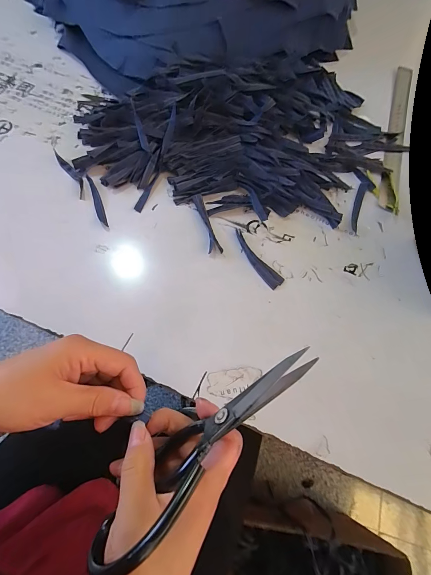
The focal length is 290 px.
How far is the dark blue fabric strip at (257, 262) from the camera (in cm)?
35.7
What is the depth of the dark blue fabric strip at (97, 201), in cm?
37.9
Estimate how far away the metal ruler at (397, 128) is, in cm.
46.0
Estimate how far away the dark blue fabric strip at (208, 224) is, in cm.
37.0
